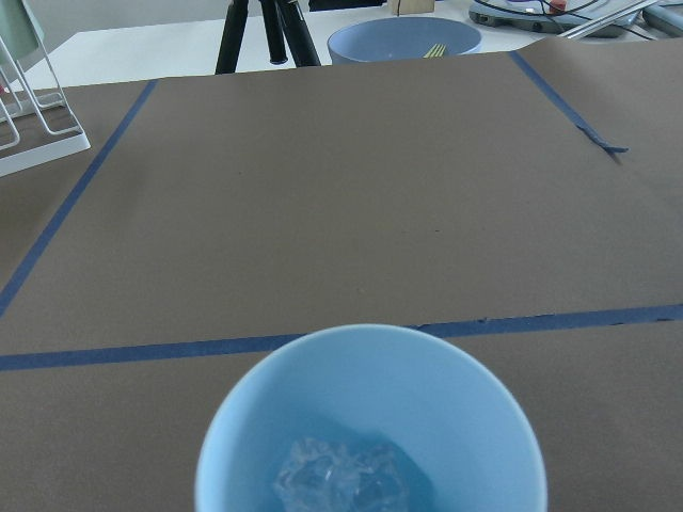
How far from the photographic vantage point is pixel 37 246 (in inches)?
12.74

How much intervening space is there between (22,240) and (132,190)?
0.263 ft

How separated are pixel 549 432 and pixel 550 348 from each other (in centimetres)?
4.6

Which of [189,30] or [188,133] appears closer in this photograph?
[188,133]

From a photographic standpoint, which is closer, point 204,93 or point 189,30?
point 204,93

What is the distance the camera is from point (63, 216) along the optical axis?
0.351 m

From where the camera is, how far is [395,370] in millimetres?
142

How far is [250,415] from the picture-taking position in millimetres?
136

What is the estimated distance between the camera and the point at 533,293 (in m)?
0.263

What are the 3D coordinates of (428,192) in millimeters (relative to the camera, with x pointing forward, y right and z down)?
(344, 60, -46)

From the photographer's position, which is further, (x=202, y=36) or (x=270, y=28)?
(x=202, y=36)

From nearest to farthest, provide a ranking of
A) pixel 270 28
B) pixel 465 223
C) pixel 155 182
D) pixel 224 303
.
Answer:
1. pixel 224 303
2. pixel 465 223
3. pixel 155 182
4. pixel 270 28

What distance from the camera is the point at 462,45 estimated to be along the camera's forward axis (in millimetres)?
658

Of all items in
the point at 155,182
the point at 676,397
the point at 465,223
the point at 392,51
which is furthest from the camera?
the point at 392,51

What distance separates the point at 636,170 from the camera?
349 mm

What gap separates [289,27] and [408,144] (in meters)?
0.264

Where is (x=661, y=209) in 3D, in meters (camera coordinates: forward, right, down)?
(0.312, 0.201, -0.031)

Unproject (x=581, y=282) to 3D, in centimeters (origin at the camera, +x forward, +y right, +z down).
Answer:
(26.7, 12.9, 1.3)

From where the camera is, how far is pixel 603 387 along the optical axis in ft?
0.711

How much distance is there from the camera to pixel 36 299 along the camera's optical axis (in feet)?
0.933

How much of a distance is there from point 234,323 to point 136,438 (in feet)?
0.235

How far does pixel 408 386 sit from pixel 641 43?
0.581 meters

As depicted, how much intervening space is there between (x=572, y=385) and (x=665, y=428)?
0.122 feet
